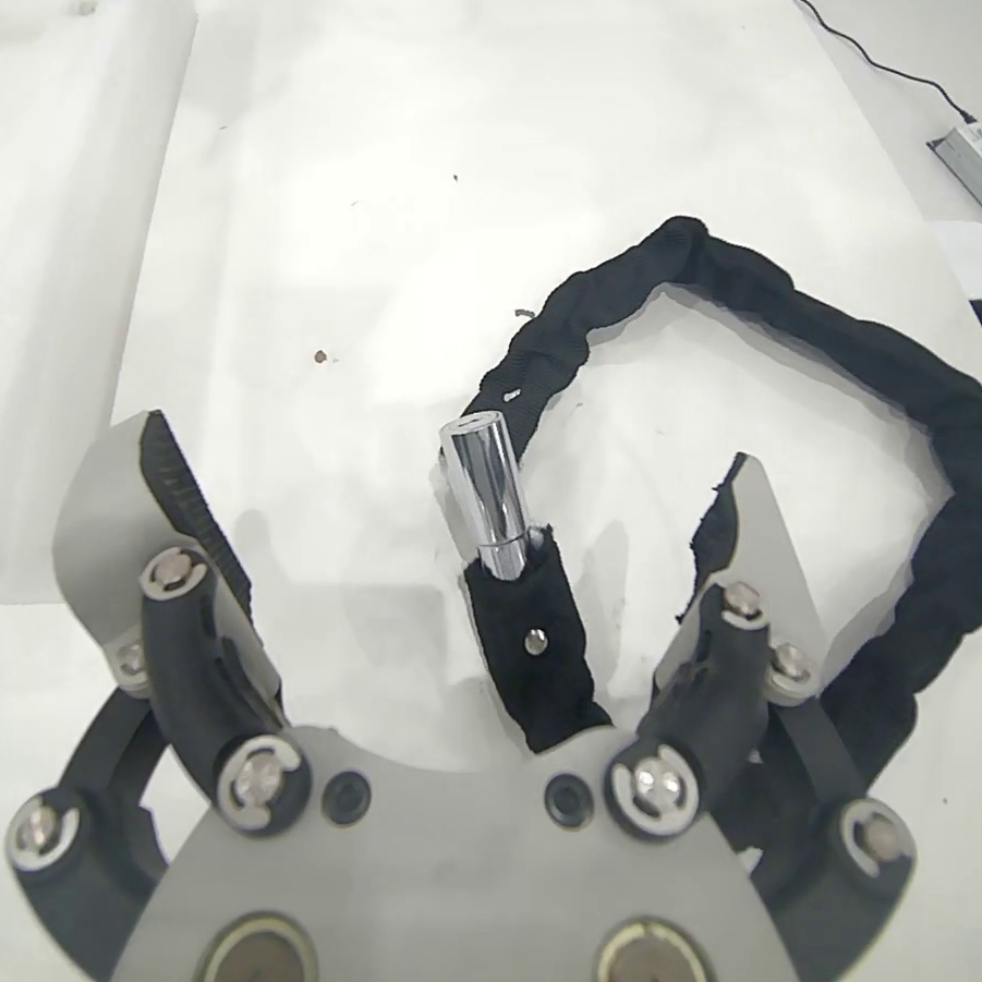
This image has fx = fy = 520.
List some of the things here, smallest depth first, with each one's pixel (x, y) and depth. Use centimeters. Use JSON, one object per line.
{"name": "small metal ring", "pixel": [26, 861], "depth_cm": 5.9}
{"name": "small metal ring", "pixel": [568, 799], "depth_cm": 6.0}
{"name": "small metal ring", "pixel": [859, 812], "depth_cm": 6.3}

